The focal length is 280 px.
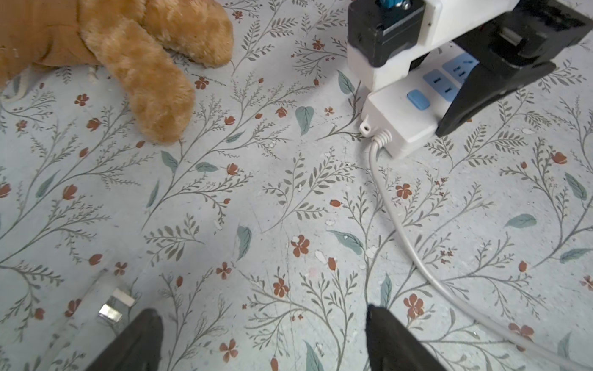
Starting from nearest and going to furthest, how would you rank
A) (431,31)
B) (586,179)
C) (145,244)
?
(431,31), (145,244), (586,179)

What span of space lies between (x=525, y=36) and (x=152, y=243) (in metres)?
0.309

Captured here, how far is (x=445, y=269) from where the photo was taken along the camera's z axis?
0.248 meters

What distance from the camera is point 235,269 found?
246mm

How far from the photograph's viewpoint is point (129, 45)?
241 mm

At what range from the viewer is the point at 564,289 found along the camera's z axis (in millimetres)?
245

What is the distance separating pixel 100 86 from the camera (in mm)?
307

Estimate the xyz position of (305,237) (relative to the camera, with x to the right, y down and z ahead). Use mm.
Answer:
(6, 41, 255)

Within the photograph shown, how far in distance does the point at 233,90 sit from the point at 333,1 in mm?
173

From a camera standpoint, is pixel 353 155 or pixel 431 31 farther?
pixel 353 155

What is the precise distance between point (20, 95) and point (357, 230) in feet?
1.336

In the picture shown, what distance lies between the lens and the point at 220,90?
11.96 inches

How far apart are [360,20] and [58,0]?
0.845 ft

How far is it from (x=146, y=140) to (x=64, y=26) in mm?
118

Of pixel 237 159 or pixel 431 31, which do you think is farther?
pixel 237 159

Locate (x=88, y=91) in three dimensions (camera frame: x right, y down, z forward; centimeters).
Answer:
(-24.4, -10.3, 30.5)

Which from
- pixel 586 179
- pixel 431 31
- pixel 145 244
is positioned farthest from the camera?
pixel 586 179

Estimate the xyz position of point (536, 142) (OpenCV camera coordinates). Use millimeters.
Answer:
(223, -39, 286)

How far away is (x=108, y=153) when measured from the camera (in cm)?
28.0

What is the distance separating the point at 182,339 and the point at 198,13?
0.283 metres

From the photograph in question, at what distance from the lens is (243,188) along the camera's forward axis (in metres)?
0.269

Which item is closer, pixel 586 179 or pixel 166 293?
pixel 166 293

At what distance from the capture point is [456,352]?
23.0 cm
